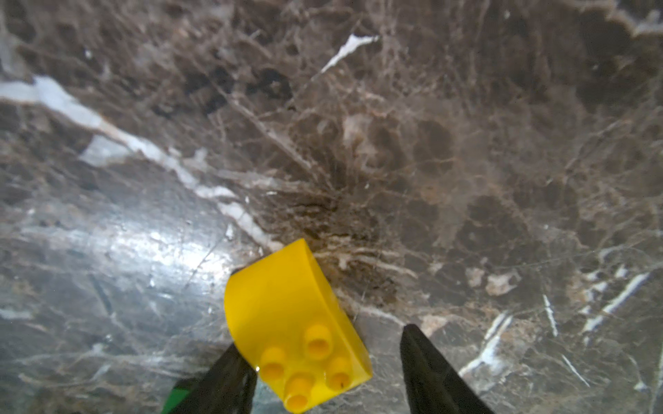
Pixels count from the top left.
The range from the camera to the spot at [304, 23] is 2.6 in.
The actual distance between the spot at [77, 299] and the spot at [304, 23] is close to 4.5 in.
The camera is separated from the spot at [280, 151] by 3.0 in.
The depth of the spot at [77, 299] is 3.2 in.
The distance from the camera to the spot at [359, 16] is 2.6 in.
From the lens, the spot at [371, 312] is about 4.0 in away.
From the viewpoint of this photo, the spot at [261, 350] is 2.9 in away.
In camera coordinates, the spot at [105, 67] has a depth of 2.5 in.
